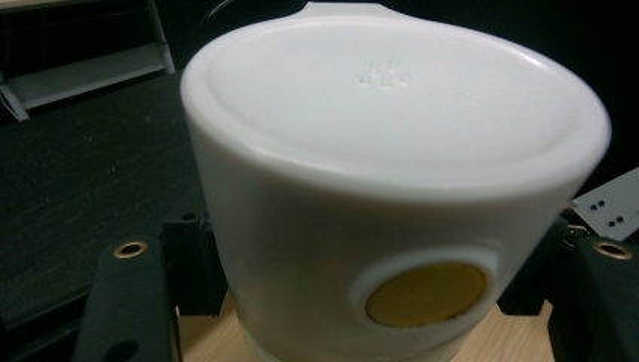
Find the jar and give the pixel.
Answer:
(392, 187)

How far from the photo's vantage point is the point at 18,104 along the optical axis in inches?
59.29

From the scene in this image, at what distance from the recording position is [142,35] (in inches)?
68.78

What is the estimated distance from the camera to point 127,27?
1.69 m

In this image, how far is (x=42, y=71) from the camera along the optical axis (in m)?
1.53

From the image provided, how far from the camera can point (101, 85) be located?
1.70 m

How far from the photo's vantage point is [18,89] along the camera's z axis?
1503 millimetres
